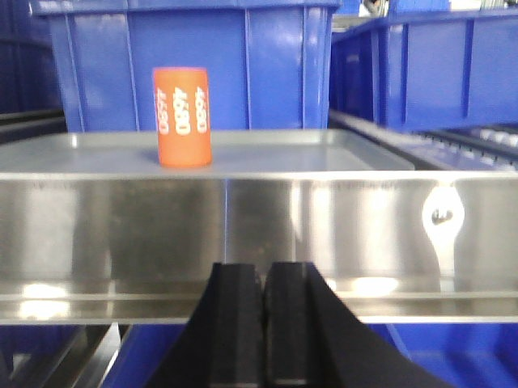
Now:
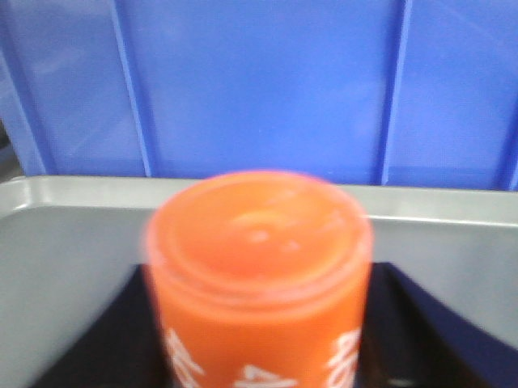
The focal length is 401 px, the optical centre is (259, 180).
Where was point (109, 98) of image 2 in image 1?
[121, 93]
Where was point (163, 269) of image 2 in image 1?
[159, 73]
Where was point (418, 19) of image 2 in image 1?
[253, 57]
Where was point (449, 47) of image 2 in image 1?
[267, 68]
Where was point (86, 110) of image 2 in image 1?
[109, 99]
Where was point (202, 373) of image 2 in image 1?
[167, 96]
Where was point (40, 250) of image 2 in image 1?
[88, 152]
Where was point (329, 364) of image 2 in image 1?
[196, 95]
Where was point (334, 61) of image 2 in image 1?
[223, 74]
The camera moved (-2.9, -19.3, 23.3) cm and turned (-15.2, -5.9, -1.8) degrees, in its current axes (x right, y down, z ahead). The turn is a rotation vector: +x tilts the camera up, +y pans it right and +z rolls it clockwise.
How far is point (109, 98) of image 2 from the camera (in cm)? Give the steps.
Same point in image 1: (121, 93)
Lens distortion: small
Corrected for the turn = (121, 93) rotated by (15.2, 5.9, 1.8) degrees = (159, -28)
Parallax in y = -28 − 98 = -126 px
Pixels from centre = -28 − 180 = -208 px
Depth = (focal length × move down − pixels from centre × move ahead) ÷ parallax = (401 × (-19.3) − (-208) × 23.3) ÷ (-126) = (-7739.3 − (-4846.4)) ÷ (-126) = -2892.9 ÷ (-126) = 23.0 cm
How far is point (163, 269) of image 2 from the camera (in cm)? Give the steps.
Same point in image 1: (159, 73)
Lens distortion: small
Corrected for the turn = (159, 73) rotated by (15.2, 5.9, 1.8) degrees = (199, -52)
Parallax in y = -52 − 269 = -321 px
Pixels from centre = -52 − 180 = -232 px
Depth = (focal length × move down − pixels from centre × move ahead) ÷ parallax = (401 × (-19.3) − (-232) × 23.3) ÷ (-321) = (-7739.3 − (-5405.6)) ÷ (-321) = -2333.7 ÷ (-321) = 7.3 cm
